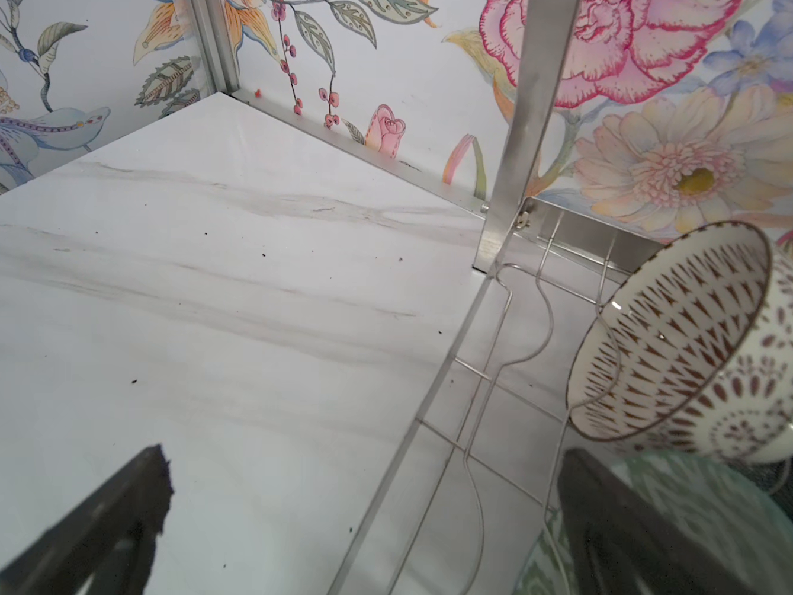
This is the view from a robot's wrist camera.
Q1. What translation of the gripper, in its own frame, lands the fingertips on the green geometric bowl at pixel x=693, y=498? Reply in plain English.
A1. Go 11.2 centimetres right, 4.3 centimetres down and 1.9 centimetres forward.

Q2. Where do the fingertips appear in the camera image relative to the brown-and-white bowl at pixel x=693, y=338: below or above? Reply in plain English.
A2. The fingertips appear below the brown-and-white bowl at pixel x=693, y=338 in the camera image.

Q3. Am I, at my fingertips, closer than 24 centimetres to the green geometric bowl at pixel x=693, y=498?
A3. yep

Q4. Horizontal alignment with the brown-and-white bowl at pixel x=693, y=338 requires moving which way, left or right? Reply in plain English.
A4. I'd say right.

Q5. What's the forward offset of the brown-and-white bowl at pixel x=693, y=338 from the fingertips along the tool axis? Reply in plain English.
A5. It's 10.9 centimetres.

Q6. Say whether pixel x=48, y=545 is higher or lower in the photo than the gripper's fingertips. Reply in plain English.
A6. In the photo, pixel x=48, y=545 appears lower than the gripper's fingertips.

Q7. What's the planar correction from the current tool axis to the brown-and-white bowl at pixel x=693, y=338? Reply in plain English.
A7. Shift 18.5 centimetres right and 5.4 centimetres down.

